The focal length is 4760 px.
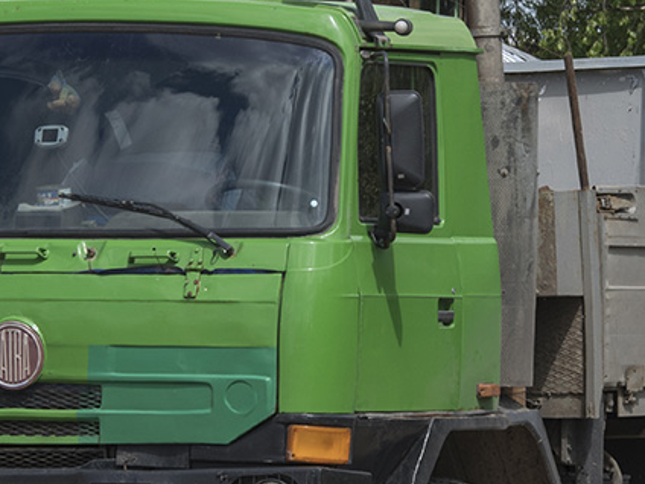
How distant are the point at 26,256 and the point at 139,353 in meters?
0.53

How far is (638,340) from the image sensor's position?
1746 cm

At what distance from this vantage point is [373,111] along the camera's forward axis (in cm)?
1566

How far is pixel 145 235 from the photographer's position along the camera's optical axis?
1500 cm

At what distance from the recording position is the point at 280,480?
14.6 metres

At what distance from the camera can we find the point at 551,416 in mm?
17216

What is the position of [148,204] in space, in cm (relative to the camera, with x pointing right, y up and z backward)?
(-55, 12, -1507)

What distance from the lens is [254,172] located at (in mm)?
15217

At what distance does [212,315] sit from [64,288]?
50cm

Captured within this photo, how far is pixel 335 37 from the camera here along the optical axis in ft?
51.0

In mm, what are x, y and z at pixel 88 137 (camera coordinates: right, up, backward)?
(-752, 336, -15381)

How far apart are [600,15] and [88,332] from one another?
1938 inches

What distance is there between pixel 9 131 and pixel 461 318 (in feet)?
5.89

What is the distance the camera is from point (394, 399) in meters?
15.5

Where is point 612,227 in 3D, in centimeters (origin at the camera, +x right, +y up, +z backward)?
(105, 5, -1724)

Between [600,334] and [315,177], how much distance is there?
2.20 meters

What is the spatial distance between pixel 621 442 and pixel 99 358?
4161mm

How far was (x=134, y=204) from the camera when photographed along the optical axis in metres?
15.1
